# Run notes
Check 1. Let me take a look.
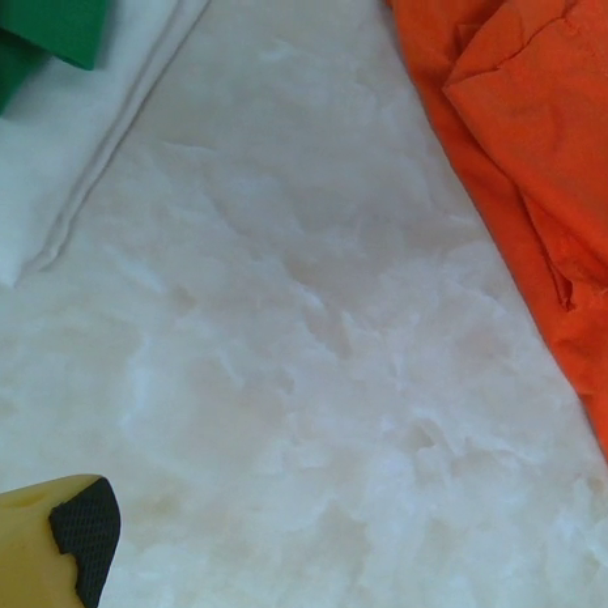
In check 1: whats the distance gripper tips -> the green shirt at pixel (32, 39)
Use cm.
Around 19.2 cm
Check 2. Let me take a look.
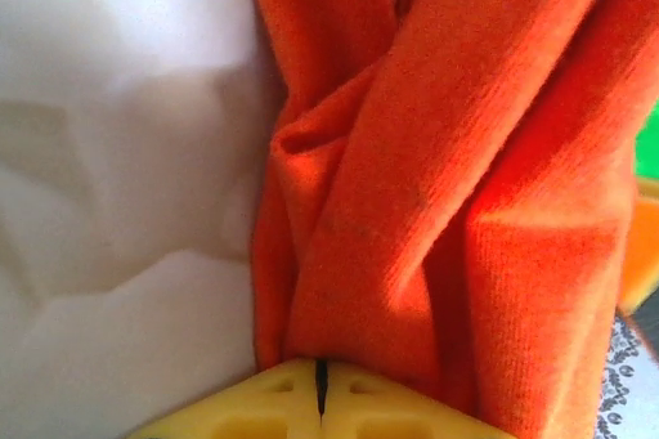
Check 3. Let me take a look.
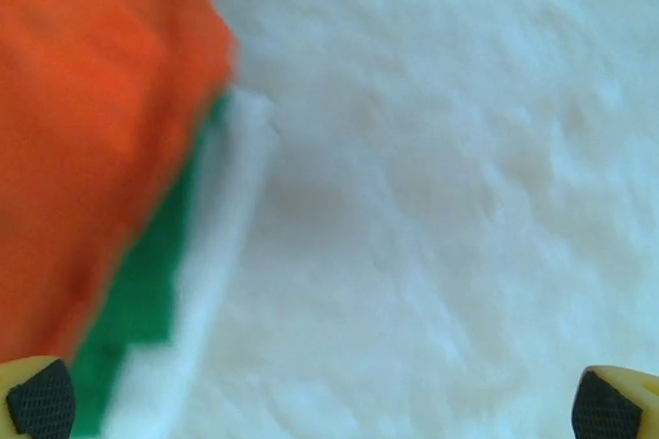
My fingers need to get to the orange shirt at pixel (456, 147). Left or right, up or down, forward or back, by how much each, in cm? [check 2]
1.5 cm to the right, 5.2 cm up, 1.3 cm back
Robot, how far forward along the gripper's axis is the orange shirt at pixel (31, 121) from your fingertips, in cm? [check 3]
Around 9.1 cm
